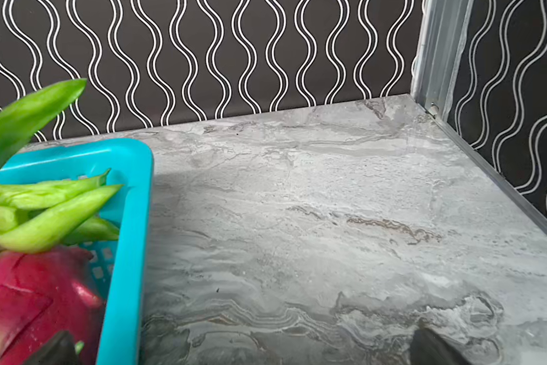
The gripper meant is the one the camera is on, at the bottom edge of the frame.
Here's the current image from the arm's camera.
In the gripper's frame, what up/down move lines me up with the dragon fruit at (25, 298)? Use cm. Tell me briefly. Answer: It's 4.4 centimeters down.
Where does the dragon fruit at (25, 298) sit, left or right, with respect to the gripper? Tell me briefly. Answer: It's left for the dragon fruit at (25, 298).
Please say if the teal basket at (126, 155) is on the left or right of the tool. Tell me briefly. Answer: Left!
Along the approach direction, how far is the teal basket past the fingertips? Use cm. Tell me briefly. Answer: Around 14.2 centimeters forward.
